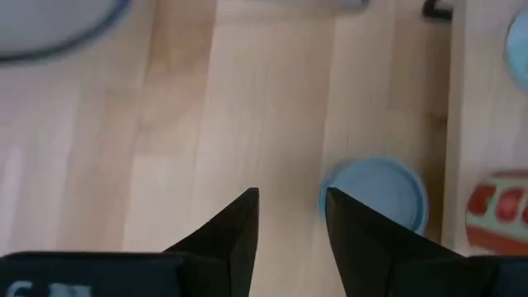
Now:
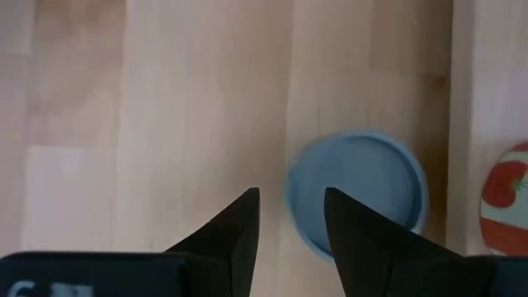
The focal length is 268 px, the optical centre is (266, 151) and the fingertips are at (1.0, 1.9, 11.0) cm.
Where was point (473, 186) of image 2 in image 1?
[462, 201]
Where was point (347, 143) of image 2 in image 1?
[368, 165]
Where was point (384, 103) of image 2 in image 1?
[397, 136]
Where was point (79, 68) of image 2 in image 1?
[174, 100]
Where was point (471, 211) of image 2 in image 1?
[460, 219]
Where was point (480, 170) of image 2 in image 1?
[467, 189]
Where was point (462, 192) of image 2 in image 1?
[454, 205]
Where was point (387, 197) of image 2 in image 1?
[398, 208]
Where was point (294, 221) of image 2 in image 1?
[325, 224]
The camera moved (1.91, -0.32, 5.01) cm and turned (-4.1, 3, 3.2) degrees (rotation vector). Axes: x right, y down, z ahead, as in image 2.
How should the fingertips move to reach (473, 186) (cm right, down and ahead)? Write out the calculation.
Same point in image 1: (462, 201)
Lens distortion: small
Without the rotation = (462, 201) rotated by (4.1, -3, -3.2) degrees = (441, 170)
Disparity in x = 441 - 473 = -32 px
Pixels from centre = 441 - 266 = 175 px
Depth = (focal length * move right - pixels from centre * move ahead) / disparity = (268 * 1.91 - 175 * 5.01) / (-32) = (511.88 - 876.75) / (-32) = -364.87 / (-32) = 11.4 cm
Right of the camera ~ 9.0 cm
Down from the camera ~ 1.5 cm
From the fingertips = (right, down, depth) - fingertips = (9.0, 1.5, 11.4) - (1.0, 1.9, 11.0) = (8.0, -0.4, 0.4) cm
Would closing now pinch that exact spot? no
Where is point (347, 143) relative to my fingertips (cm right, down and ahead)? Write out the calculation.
Same point in image 1: (368, 165)
Lens distortion: small
Without the rotation = (368, 165) rotated by (4.1, -3, -3.2) degrees = (352, 141)
Disparity in x = 352 - 347 = 5 px, too small to triangulate
Depth by eye ~ 14.0 cm
Right of the camera = (x - centre x) * depth / focal length = (347 - 266) * 14.0 / 268 = 4.2 cm
Down from the camera = (y - centre y) * depth / focal length = (143 - 151) * 14.0 / 268 = -0.4 cm
From the fingertips = (right, down, depth) - fingertips = (4.2, -0.4, 14.0) - (1.0, 1.9, 11.0) = (3.2, -2.3, 3.0) cm
Would closing now pinch that exact spot? no
